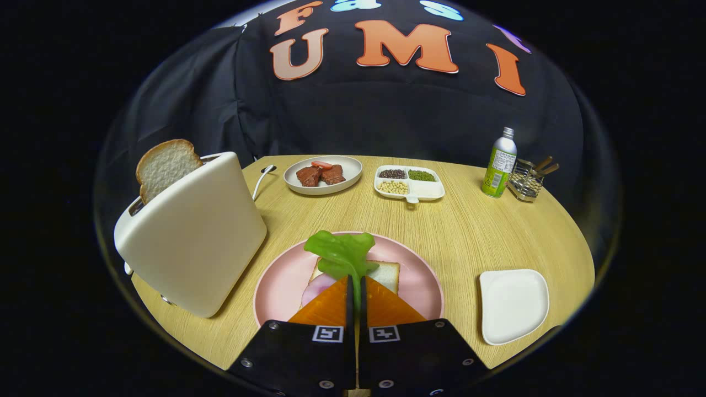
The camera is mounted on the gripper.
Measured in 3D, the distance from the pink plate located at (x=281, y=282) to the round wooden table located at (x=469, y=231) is 32.2 centimetres.
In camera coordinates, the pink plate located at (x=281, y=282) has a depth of 18.5 centimetres.
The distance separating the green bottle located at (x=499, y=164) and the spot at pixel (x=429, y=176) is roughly 20.1 centimetres.
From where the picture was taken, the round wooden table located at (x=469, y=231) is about 28.9 centimetres away.
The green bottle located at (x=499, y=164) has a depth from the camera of 32.9 centimetres.
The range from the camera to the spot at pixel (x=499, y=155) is 32.0 centimetres.
